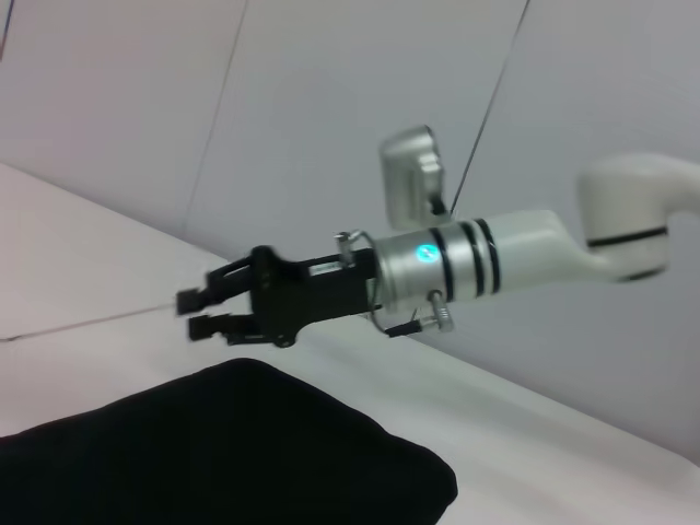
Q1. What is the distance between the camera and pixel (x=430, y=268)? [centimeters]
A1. About 44.9 cm from the camera.

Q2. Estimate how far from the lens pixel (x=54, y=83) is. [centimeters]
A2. Close to 102.5 cm.

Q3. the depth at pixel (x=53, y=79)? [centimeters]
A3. 102.4 cm, roughly.

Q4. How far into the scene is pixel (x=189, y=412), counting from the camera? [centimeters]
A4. That's 47.7 cm.

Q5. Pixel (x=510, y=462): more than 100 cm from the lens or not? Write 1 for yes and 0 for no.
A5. 0

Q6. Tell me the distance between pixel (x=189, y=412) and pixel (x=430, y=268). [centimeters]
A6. Estimated: 19.9 cm.

